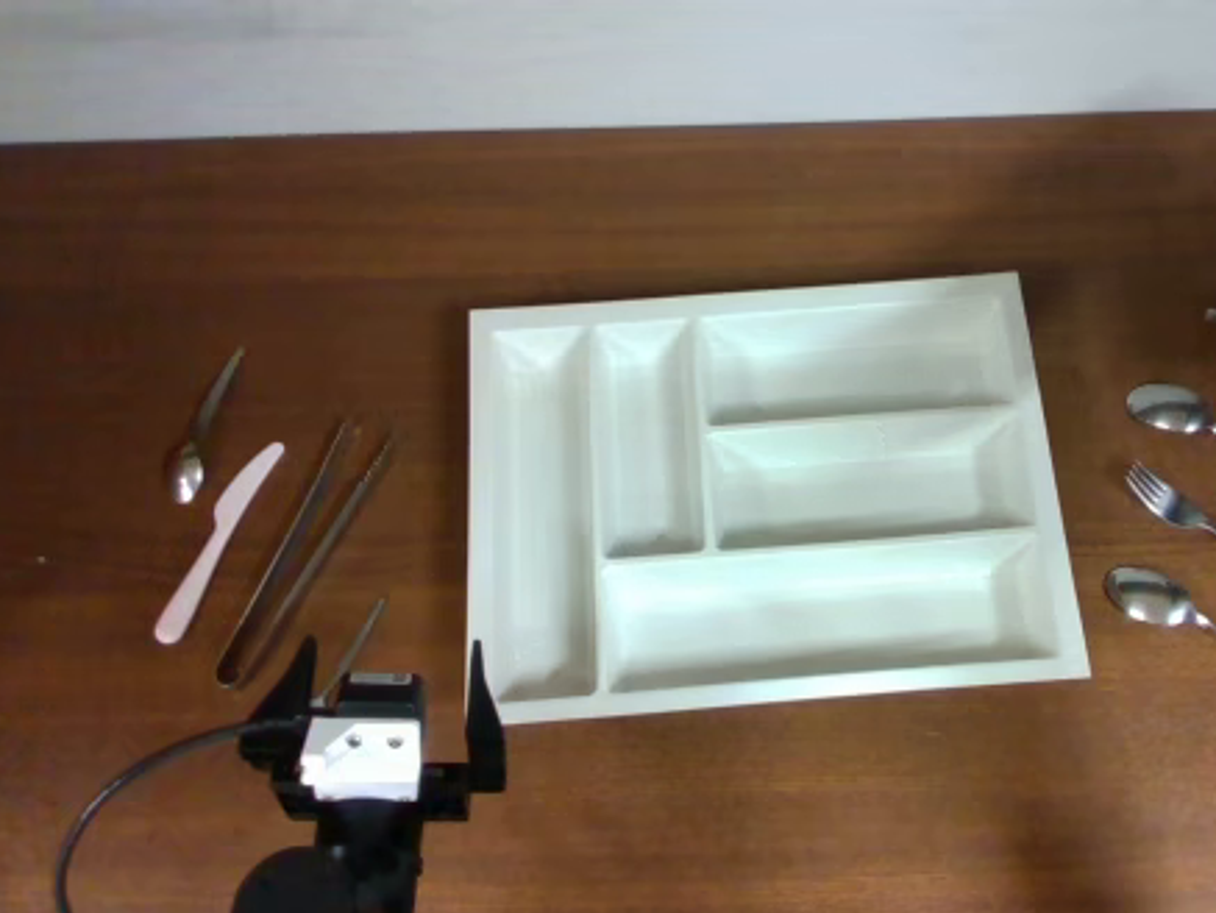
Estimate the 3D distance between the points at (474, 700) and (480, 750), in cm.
2.9
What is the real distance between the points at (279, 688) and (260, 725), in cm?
2.8
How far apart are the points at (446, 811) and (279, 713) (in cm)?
10.9
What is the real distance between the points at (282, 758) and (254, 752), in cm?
2.2
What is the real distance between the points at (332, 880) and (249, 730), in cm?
13.8
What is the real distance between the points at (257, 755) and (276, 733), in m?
0.019
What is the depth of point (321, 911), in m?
0.587
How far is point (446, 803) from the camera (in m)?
0.722
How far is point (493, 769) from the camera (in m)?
0.738
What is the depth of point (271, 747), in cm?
69.3
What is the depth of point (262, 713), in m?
0.704
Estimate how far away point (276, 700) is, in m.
0.714
